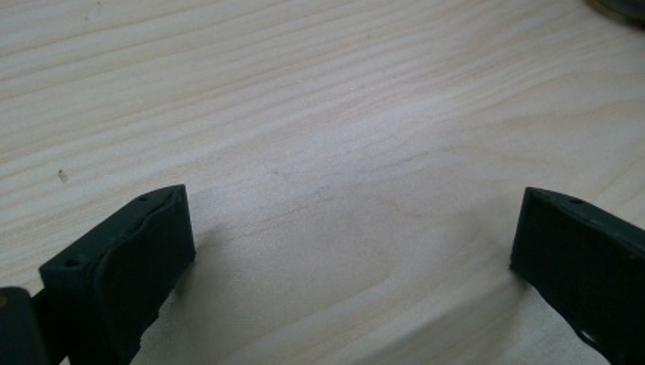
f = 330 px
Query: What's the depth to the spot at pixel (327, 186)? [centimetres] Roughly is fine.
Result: 11 centimetres
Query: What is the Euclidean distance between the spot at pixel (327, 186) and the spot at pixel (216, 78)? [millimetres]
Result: 63 millimetres
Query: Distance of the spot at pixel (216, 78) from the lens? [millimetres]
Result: 127 millimetres
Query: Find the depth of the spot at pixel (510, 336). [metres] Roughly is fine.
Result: 0.09 metres
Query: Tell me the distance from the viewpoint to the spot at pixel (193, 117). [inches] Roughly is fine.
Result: 5 inches
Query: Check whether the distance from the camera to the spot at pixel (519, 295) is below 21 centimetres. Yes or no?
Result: yes
